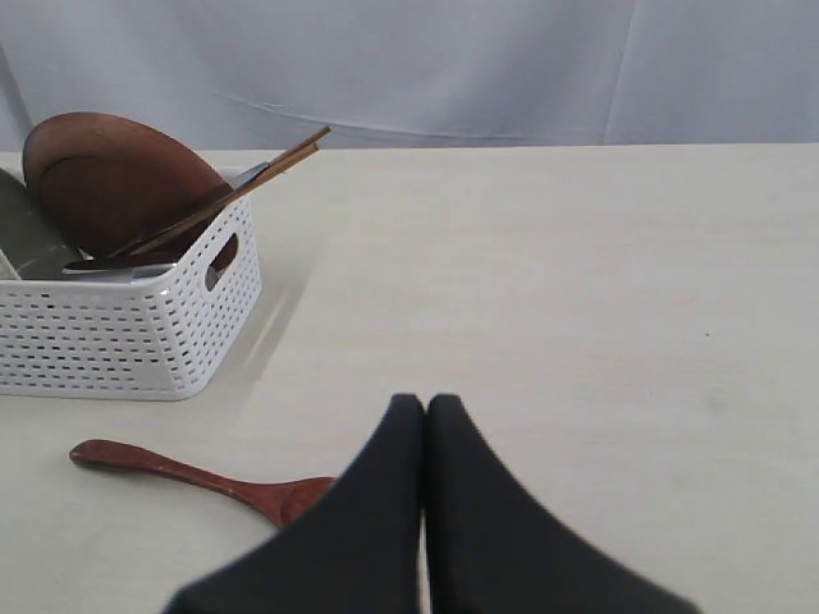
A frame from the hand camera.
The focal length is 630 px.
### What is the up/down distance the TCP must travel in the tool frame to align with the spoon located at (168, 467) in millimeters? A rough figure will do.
down 136

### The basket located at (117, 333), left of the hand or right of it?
left

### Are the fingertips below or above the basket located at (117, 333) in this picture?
below

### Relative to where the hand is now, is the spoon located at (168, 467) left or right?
left

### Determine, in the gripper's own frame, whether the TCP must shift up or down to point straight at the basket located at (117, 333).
down

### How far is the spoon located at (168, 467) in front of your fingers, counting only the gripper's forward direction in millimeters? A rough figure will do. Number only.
182

